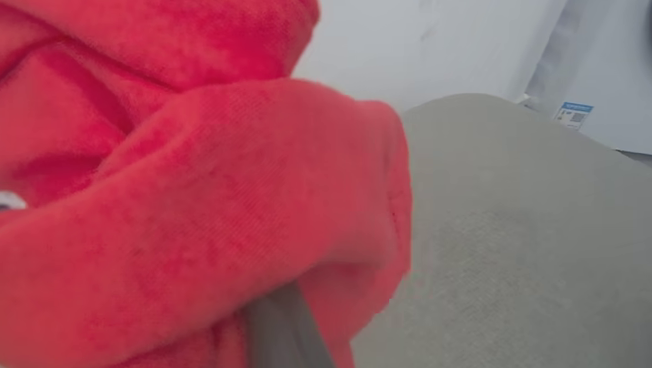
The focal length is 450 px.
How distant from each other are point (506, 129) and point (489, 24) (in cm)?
31.4

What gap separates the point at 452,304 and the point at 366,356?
0.346 ft

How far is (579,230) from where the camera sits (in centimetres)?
56.4

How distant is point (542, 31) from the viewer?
107.7 centimetres

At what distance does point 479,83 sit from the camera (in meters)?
1.03

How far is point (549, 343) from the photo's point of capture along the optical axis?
1.429 ft

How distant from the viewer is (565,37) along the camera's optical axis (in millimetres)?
1157

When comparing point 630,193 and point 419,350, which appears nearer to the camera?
point 419,350

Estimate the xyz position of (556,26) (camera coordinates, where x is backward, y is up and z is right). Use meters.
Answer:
(-1.102, 0.352, 0.507)

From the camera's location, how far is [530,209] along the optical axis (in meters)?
0.58

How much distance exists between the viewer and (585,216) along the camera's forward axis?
588 millimetres

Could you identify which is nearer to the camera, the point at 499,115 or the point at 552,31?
the point at 499,115

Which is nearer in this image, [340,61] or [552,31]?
[340,61]

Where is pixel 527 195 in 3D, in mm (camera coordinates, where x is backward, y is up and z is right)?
(-601, -13, 240)

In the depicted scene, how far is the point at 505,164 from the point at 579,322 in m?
0.25

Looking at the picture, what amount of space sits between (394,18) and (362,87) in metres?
0.12

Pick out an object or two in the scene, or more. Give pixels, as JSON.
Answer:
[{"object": "red cloth", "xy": [156, 226]}]

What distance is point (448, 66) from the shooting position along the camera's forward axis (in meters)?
0.93
